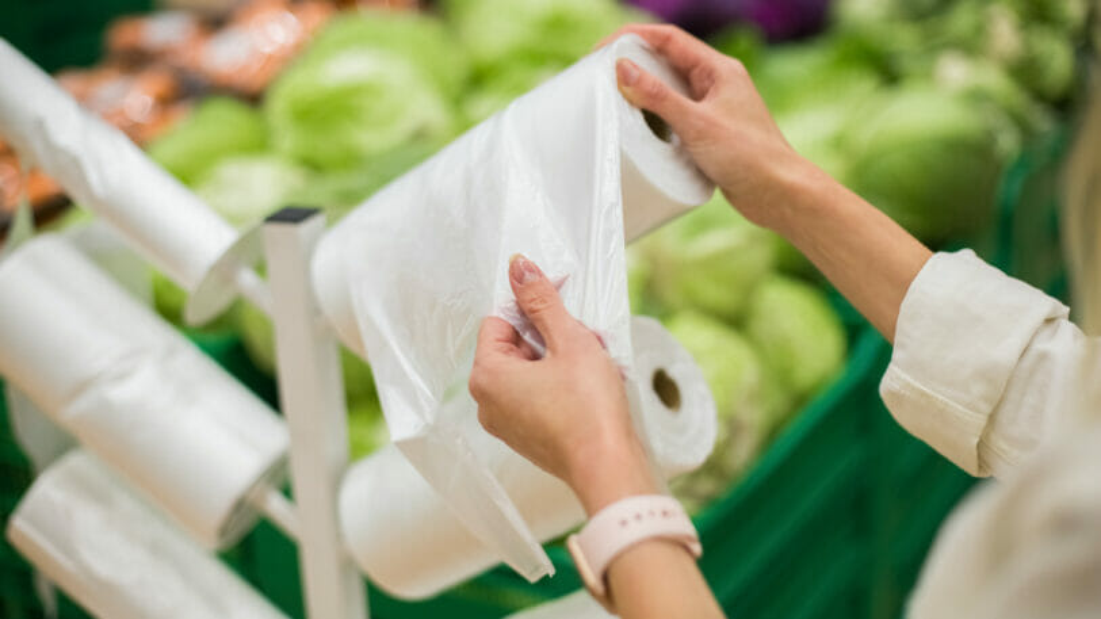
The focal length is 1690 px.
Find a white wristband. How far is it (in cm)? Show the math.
Location: (626, 535)
Edges: (574, 562), (683, 508)
Span in the image = sqrt((683 - 574)^2 + (562 - 508)^2) = 122 px
Physical span: about 6.5 cm
Depth = focal length * physical span / span in the image = 1690 * 6.5 / 122 = 90.0 cm
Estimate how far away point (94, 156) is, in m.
1.190
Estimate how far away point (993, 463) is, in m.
1.090
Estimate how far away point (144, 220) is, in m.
1.187
